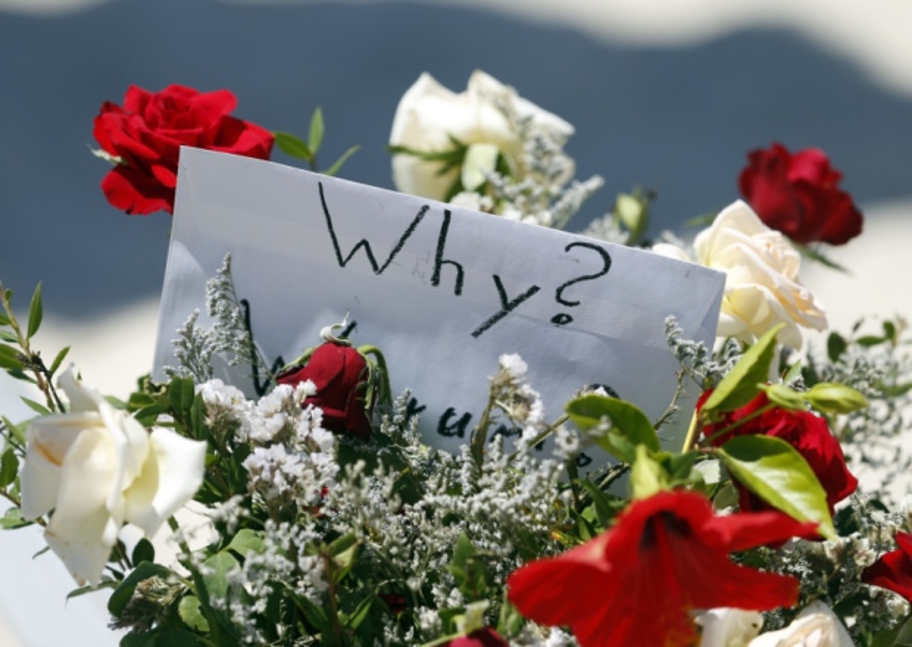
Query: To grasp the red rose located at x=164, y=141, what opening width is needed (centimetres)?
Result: approximately 7.7 cm
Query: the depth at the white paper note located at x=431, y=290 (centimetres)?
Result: approximately 74.0 cm
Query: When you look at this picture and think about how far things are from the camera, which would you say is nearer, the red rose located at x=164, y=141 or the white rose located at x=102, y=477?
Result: the white rose
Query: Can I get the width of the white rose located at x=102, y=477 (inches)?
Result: approximately 2.6 in
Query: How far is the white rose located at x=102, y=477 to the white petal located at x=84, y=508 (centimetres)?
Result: approximately 1.2 cm
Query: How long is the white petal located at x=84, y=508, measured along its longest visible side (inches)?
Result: approximately 2.1 in
